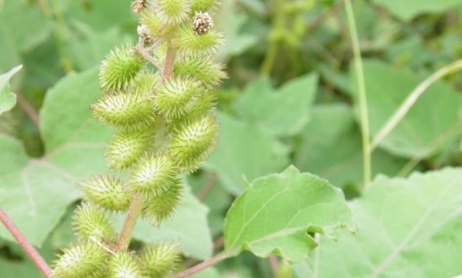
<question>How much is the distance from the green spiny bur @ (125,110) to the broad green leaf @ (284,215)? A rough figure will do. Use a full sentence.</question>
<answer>The actual distance between the green spiny bur @ (125,110) and the broad green leaf @ (284,215) is close to 8 cm.</answer>
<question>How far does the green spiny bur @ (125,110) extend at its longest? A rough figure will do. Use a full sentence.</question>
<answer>Measured along its longest side, the green spiny bur @ (125,110) is about 2 cm.</answer>
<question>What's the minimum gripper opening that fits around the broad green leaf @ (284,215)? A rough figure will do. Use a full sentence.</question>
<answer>The physical width of the broad green leaf @ (284,215) comes out to 3 cm.</answer>
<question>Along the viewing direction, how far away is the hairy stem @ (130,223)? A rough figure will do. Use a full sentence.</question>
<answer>From where the picture was taken, the hairy stem @ (130,223) is about 38 cm away.</answer>
